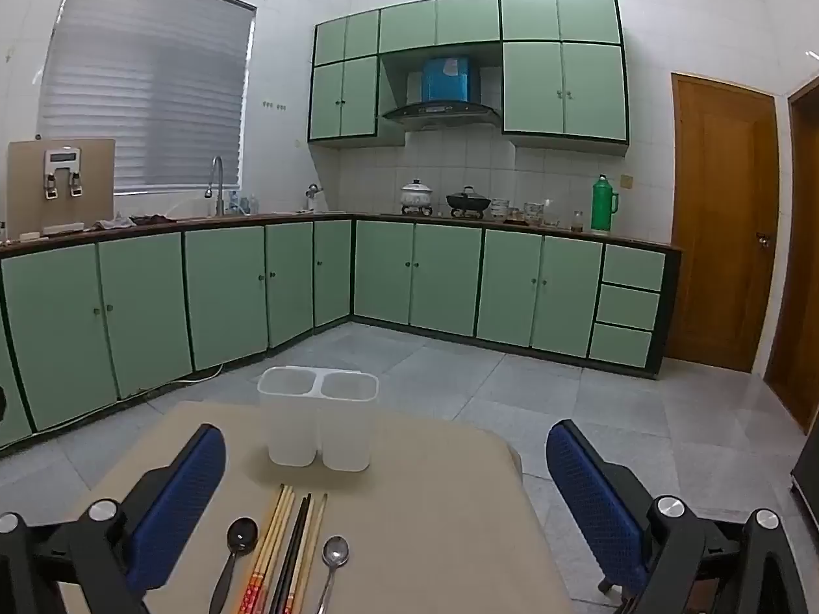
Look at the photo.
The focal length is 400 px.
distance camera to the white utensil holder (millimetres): 476
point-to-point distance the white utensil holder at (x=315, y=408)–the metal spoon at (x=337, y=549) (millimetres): 176
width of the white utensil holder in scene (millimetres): 143
